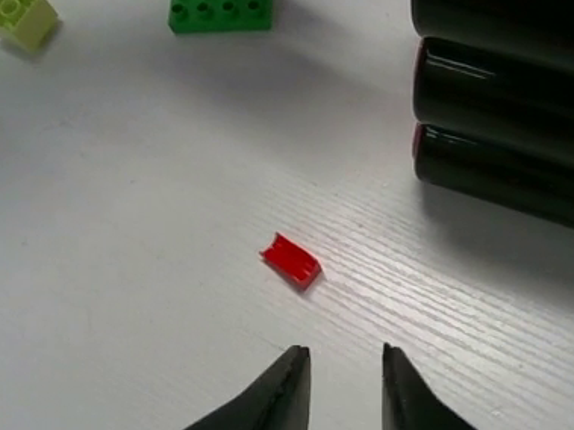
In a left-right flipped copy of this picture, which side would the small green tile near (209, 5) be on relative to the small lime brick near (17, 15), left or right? left
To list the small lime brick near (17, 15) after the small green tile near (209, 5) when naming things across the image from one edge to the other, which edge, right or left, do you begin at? right
